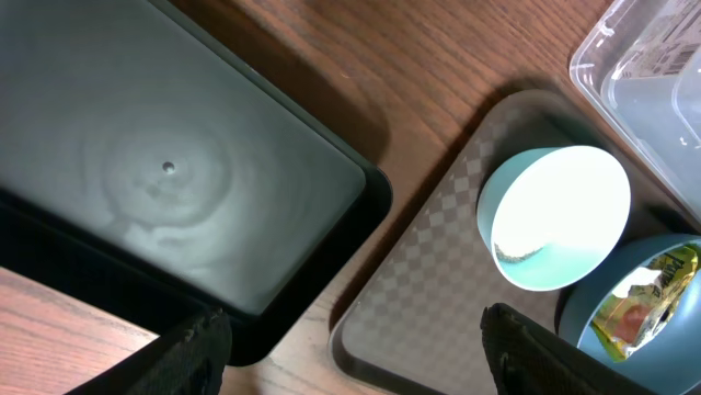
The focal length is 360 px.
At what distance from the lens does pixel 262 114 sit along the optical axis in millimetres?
251

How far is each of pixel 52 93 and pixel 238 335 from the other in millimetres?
214

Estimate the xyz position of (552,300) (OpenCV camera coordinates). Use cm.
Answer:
(20.3, 10.4, 36.0)

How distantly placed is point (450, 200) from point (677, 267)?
0.694 ft

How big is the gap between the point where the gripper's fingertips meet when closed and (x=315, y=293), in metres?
0.182

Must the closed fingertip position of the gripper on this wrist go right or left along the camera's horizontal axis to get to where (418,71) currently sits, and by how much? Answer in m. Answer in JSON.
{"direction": "right", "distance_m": 0.050}

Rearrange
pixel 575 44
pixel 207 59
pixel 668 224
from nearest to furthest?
pixel 207 59, pixel 575 44, pixel 668 224

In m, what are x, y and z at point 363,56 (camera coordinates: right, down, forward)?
(0.007, -0.101, 0.253)

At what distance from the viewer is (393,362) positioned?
0.348 meters

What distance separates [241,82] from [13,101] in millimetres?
139

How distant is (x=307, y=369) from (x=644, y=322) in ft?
1.012

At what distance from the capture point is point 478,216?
0.996 feet

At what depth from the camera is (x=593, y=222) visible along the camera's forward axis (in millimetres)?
301

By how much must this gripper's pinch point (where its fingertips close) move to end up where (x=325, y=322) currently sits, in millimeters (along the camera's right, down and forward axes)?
(-24, 78, 226)

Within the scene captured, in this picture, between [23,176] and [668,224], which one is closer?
[23,176]

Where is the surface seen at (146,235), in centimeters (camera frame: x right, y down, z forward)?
(-15.5, 2.8, 26.4)

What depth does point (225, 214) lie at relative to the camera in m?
0.270

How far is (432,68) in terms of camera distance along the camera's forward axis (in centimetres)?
26.4

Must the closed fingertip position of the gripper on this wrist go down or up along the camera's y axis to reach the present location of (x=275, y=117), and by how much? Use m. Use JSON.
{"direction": "up", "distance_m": 0.091}

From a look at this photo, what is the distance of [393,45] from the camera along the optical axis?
254 millimetres

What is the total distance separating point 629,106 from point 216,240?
1.191ft

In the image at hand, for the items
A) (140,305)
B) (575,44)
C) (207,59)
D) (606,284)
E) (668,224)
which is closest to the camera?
(207,59)

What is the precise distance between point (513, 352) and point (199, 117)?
234mm

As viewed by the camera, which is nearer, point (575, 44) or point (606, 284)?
point (575, 44)

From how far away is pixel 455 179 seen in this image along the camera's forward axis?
0.294 metres

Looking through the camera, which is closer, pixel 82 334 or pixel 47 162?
pixel 47 162

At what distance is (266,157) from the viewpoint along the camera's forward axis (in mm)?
262
